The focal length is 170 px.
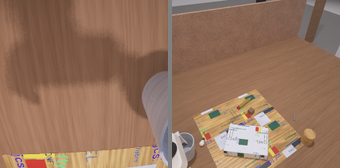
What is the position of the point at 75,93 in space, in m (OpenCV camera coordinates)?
(-0.010, 0.011, 0.205)

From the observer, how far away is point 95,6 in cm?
17.5

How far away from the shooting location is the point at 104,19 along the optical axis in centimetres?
18.0

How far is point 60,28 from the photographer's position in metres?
0.182

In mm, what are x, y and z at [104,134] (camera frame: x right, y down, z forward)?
(27, 67, 223)

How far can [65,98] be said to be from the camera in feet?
0.678

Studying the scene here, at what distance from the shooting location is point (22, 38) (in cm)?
18.3

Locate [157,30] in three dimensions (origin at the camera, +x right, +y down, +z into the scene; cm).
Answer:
(8.2, -6.5, 18.3)

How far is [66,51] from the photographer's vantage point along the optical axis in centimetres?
19.0

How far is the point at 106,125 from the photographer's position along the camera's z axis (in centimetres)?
21.9

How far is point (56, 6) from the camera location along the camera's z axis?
17.4 centimetres

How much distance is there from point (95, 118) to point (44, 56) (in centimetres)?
9.8

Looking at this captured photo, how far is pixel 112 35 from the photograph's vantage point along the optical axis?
0.185 metres
